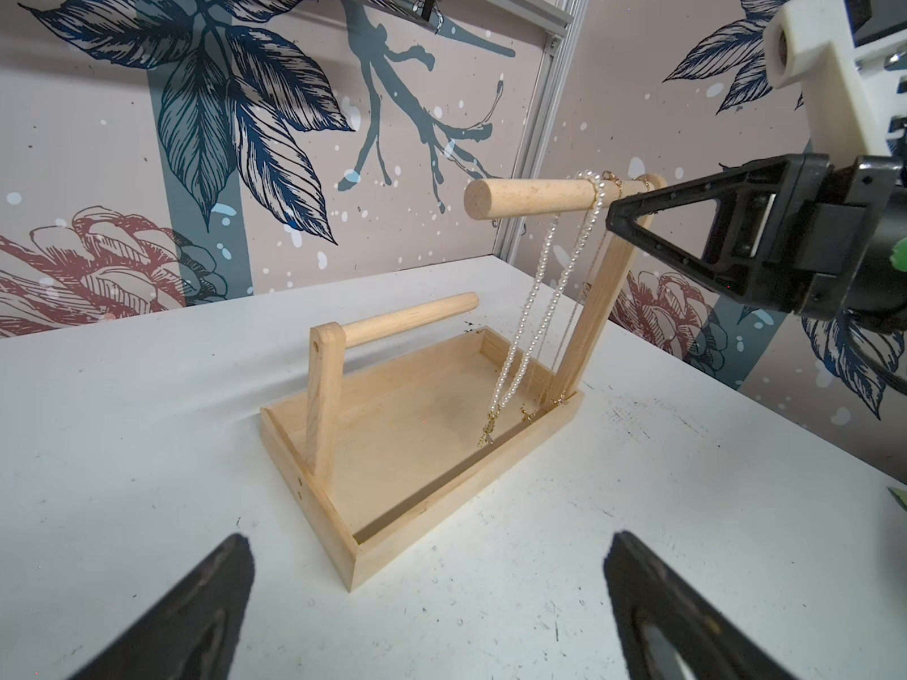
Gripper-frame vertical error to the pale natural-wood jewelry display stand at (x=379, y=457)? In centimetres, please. Go 16.6 cm down.
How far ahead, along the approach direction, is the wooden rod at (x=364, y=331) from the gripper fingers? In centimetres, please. 15.9 cm forward.
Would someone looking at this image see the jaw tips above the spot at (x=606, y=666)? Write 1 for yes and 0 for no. 1.
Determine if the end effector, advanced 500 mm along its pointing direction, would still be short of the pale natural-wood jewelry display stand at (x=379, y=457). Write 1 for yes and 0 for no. 0
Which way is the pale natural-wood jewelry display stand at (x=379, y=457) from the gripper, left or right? My answer: left.
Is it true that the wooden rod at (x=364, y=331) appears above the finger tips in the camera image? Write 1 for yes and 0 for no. 1.
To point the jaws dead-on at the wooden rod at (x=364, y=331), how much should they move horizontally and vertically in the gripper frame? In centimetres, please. It's 4.1 cm left and 2.3 cm down.
